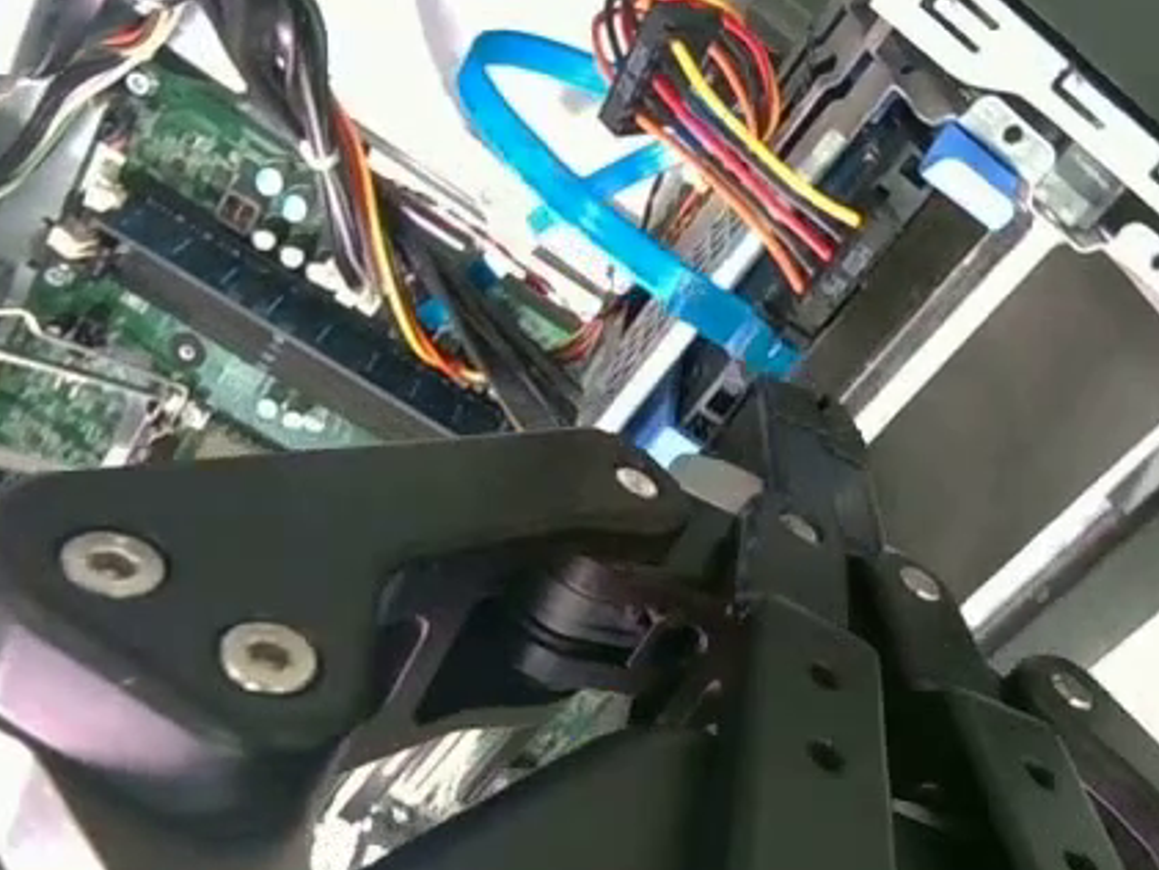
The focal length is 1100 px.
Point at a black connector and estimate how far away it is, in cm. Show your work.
Position in the image: (673, 20)
Endpoints: (603, 120), (698, 5)
Size in the image = sqrt((698 - 603)^2 + (120 - 5)^2) = 149 px
Actual size: about 2.5 cm
Depth = focal length * actual size / size in the image = 1100 * 2.5 / 149 = 18.5 cm
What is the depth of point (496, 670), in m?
0.110
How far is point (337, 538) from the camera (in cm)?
8.8
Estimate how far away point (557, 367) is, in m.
0.300
